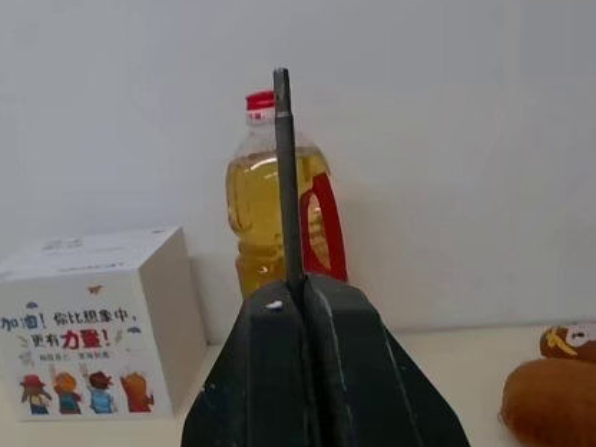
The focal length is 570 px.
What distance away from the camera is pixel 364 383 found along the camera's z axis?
0.219 ft

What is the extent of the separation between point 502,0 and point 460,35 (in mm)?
41

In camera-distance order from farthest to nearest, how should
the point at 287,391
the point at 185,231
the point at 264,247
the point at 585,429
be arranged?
the point at 185,231 > the point at 264,247 > the point at 585,429 > the point at 287,391

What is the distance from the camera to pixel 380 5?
0.509 meters

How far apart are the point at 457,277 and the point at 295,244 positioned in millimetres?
493

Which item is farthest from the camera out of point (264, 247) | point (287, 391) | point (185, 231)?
point (185, 231)

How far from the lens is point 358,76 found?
1.729 ft

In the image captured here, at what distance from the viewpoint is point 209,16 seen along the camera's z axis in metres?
0.524

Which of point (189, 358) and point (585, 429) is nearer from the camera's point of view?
point (585, 429)

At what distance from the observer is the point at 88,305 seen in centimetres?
47.3

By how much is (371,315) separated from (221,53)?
1.620ft

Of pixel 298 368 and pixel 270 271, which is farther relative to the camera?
pixel 270 271

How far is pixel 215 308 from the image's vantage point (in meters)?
0.611

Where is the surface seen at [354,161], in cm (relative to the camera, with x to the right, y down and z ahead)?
(5.3, -5.9, 54.9)

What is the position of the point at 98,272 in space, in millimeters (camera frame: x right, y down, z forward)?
(-168, 42, 462)

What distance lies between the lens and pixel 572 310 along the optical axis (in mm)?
568

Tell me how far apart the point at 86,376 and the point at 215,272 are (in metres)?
0.171

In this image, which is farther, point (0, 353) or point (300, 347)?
point (0, 353)

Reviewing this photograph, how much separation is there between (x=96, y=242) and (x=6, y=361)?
0.464 ft

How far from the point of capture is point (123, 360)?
0.485 m

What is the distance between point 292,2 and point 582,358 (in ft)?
1.251

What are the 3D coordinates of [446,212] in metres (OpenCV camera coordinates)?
(0.139, -0.010, 0.554)

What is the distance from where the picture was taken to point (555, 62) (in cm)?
50.7
